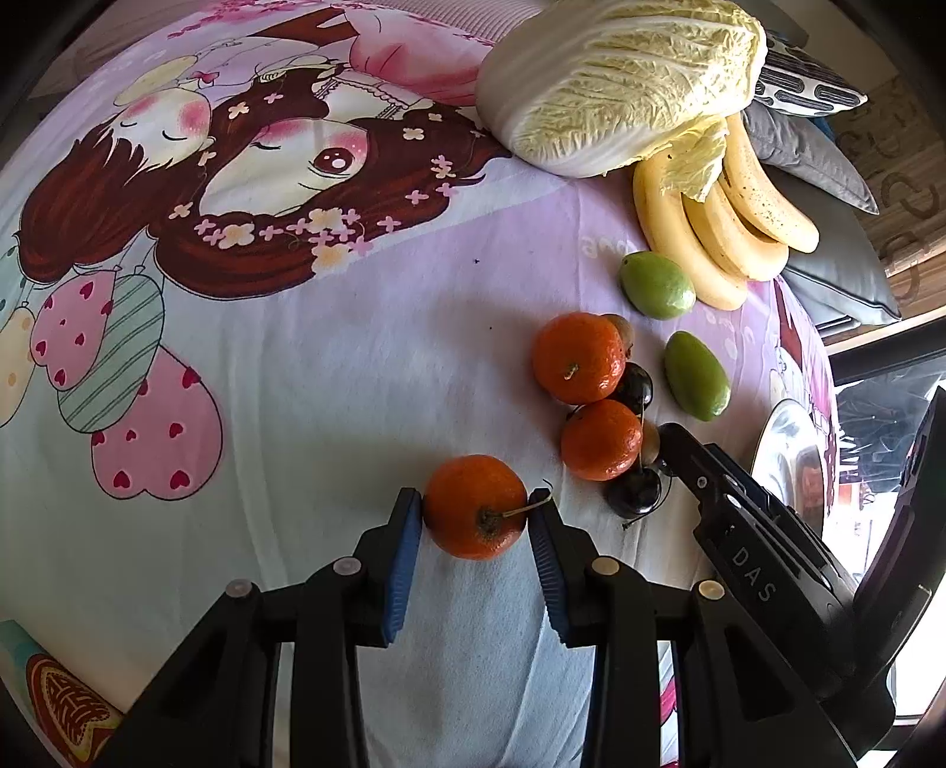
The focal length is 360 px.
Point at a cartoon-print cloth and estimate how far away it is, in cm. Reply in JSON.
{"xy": [296, 367], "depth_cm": 12.6}
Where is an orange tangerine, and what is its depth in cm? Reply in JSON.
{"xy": [475, 507], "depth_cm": 10.9}
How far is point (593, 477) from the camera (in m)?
0.147
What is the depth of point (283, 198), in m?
0.133
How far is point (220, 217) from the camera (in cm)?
12.1
